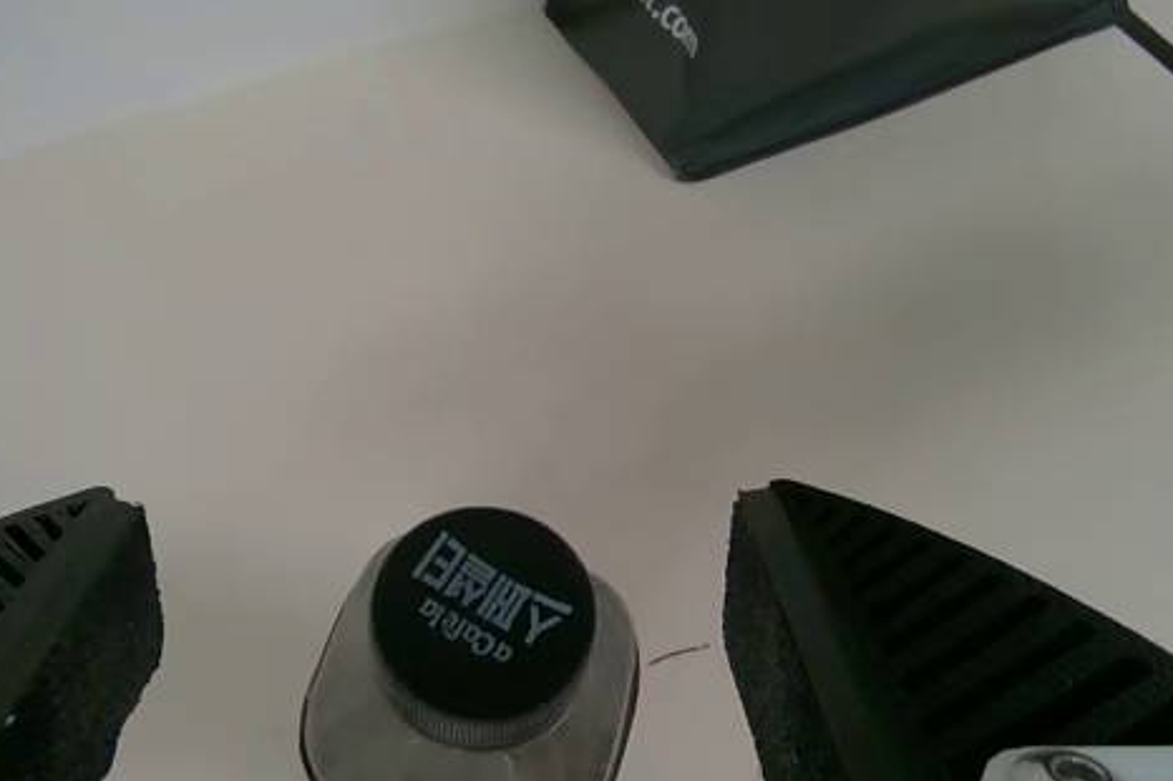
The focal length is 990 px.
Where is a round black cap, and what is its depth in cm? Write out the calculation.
Location: (484, 615)
Edge pixels: (483, 510), (483, 746)
Size in the image = 746 - 510 = 236 px
Actual size: about 4.0 cm
Depth = focal length * actual size / size in the image = 990 * 4.0 / 236 = 16.8 cm
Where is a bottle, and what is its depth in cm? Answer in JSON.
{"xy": [471, 694], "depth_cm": 16.0}
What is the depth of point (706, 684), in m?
0.329
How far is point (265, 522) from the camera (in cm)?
34.8
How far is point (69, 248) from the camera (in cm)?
40.2
